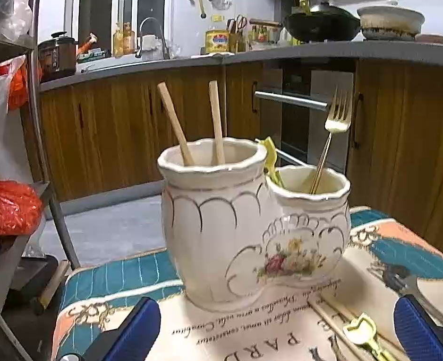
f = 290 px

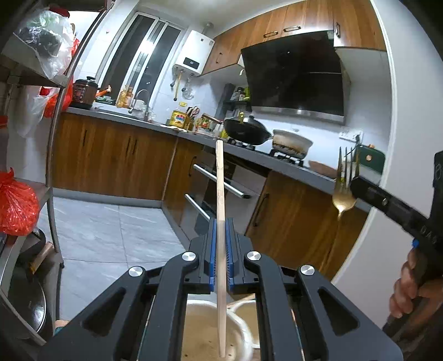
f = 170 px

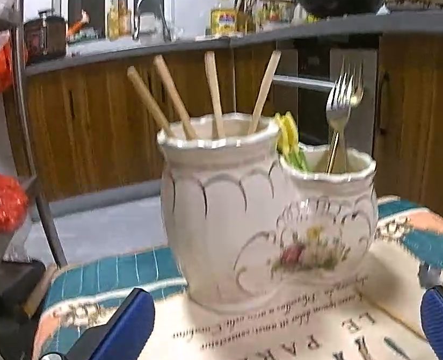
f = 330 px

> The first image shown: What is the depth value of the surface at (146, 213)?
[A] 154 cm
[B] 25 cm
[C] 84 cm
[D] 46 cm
A
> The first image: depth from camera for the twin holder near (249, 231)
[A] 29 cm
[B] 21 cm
B
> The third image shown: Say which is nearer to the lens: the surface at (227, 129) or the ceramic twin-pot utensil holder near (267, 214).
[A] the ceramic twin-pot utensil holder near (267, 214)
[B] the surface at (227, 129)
A
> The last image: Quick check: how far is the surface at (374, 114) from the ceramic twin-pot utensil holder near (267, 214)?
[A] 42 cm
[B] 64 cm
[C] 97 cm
B
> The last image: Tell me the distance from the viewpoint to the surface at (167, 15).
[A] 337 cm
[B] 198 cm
B
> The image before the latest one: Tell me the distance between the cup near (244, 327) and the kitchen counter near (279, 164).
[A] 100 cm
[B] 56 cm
B
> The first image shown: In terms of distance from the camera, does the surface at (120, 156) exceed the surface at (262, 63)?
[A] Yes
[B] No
A
